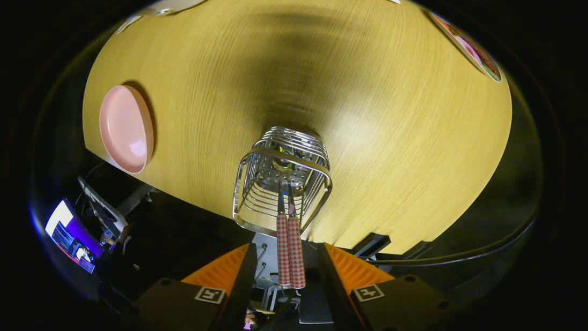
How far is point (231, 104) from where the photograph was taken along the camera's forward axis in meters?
0.20

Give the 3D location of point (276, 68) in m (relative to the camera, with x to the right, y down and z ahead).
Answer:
(-0.019, -0.126, 0.169)

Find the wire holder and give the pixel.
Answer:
(285, 175)

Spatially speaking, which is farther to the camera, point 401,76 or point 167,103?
point 167,103

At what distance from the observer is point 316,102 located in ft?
0.61

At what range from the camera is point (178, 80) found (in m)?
0.18

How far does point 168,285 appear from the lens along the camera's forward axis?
0.05 meters

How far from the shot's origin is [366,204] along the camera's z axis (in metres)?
0.26

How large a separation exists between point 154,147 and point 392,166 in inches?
15.48

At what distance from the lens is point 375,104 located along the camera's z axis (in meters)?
0.18

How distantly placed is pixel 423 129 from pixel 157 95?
1.279ft

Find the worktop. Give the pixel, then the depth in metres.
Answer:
(395, 141), 0.198 metres

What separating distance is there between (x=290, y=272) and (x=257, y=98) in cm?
20.6

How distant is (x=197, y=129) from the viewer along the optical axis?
0.22m

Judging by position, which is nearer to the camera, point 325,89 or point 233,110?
point 325,89

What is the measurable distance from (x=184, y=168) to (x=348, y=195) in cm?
28.0

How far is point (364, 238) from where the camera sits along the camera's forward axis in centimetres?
31.0

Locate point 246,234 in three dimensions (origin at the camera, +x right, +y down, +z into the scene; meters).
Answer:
(-0.146, 0.241, 0.488)

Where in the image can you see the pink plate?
[125,129]

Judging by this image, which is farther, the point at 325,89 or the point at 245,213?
the point at 245,213
